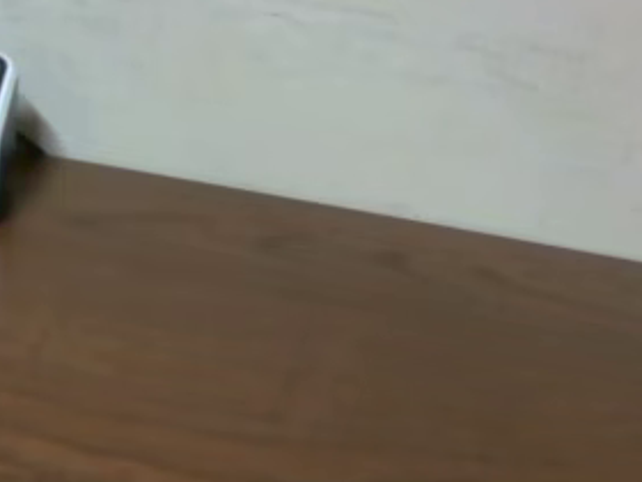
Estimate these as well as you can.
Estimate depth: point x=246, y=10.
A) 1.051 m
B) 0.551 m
B) 0.551 m
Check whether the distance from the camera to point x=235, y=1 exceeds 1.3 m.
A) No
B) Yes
A) No
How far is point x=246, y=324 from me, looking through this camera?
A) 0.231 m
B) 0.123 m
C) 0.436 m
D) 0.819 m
C) 0.436 m
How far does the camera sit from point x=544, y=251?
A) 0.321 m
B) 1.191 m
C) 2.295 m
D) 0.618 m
D) 0.618 m
